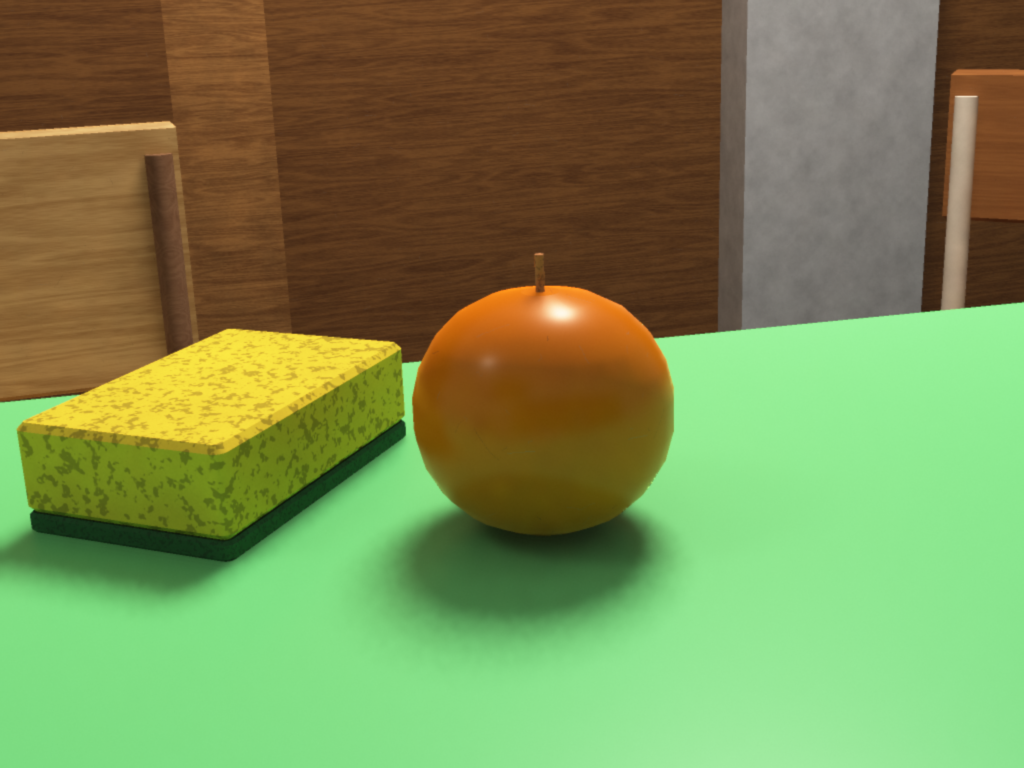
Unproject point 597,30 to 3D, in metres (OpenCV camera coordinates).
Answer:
(0.165, -0.681, 2.573)

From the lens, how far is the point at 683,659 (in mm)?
301

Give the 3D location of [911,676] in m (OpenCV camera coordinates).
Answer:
(0.087, 0.064, 0.291)

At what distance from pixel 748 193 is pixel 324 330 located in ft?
2.85

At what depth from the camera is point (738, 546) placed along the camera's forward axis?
357 millimetres

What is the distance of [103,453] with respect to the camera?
0.36 m

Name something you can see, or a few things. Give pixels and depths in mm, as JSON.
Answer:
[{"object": "sponge", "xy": [213, 442], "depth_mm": 352}]

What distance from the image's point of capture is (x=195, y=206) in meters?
2.10

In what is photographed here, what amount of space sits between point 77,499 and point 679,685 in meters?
0.18

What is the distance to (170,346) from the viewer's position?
140.3 cm

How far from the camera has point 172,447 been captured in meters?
0.35

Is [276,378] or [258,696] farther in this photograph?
[276,378]

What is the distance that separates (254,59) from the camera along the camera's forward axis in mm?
2060

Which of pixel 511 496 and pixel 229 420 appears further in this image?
pixel 229 420

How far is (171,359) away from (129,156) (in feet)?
3.22

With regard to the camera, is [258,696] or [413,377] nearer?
[258,696]

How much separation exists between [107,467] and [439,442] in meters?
0.09

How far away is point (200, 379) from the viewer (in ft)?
1.33
